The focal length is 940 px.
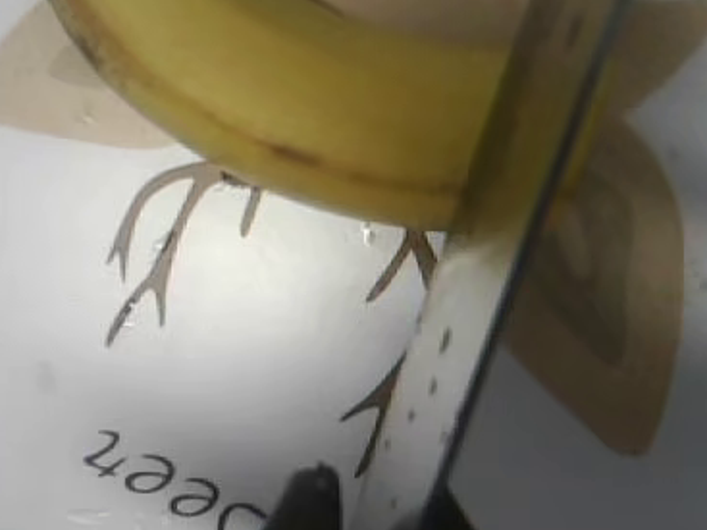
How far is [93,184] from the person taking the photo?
0.576ft

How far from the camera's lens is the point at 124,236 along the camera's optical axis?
0.176 metres

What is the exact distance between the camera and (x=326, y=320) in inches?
6.89

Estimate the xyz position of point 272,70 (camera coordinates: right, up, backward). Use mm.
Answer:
(-12, 29, -141)

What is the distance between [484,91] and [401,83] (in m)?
0.012

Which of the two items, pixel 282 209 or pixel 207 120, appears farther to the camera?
pixel 282 209

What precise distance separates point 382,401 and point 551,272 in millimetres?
39

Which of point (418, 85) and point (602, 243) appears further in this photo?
point (602, 243)

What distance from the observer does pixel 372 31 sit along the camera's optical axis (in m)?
0.149

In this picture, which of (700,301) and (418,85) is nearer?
(418,85)

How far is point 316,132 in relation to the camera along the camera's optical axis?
5.56 inches

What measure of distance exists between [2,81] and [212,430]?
75 mm

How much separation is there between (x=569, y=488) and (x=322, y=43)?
0.306ft

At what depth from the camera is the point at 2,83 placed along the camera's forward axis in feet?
0.574

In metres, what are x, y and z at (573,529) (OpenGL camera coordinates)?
(0.041, -0.049, -0.176)

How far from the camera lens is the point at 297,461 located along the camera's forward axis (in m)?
0.177

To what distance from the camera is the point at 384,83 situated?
14.2 centimetres

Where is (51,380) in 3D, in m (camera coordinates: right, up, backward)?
(-0.057, -0.022, -0.179)

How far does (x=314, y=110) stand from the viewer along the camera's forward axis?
0.141 m

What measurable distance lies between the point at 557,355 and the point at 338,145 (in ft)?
0.203

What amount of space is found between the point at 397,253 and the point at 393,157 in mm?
35
